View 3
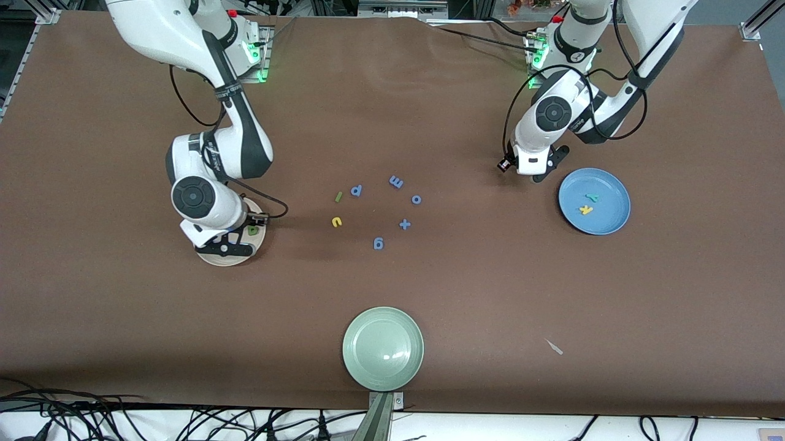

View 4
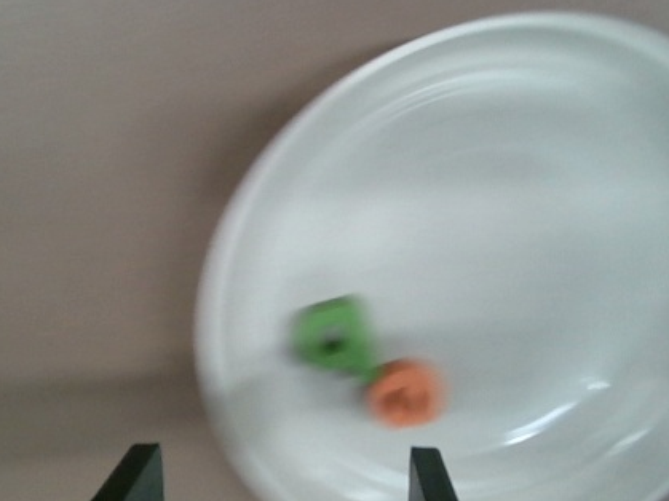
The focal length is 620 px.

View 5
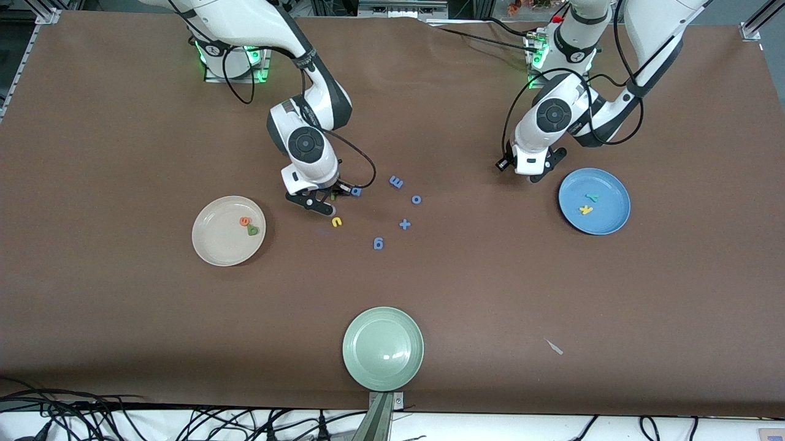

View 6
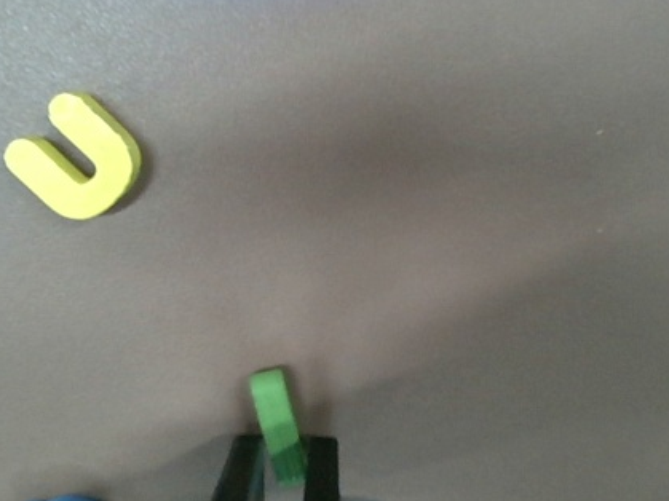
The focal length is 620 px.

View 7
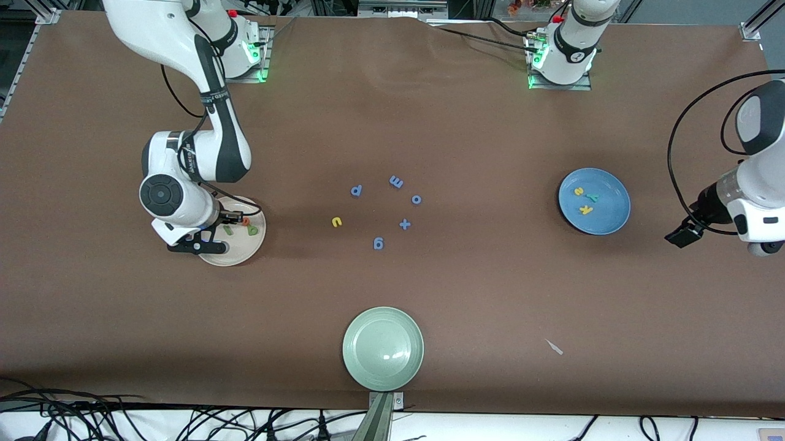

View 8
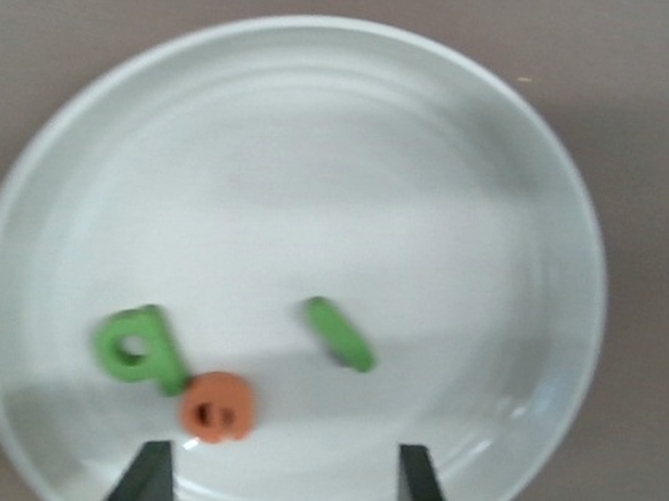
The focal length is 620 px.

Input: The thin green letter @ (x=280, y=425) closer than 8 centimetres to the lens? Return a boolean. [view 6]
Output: false
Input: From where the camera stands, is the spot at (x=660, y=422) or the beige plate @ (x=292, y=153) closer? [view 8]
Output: the beige plate @ (x=292, y=153)
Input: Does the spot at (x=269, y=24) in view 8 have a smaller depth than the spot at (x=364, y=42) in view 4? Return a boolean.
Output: true
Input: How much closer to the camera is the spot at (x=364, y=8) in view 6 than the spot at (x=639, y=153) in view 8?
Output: 8.1 centimetres
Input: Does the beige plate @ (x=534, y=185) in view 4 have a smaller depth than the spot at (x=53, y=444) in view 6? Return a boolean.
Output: false
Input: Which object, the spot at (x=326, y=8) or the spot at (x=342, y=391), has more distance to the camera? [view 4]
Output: the spot at (x=342, y=391)
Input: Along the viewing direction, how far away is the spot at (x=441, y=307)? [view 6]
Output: 15.7 centimetres
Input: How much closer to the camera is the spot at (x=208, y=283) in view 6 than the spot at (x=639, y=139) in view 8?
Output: 6.7 centimetres
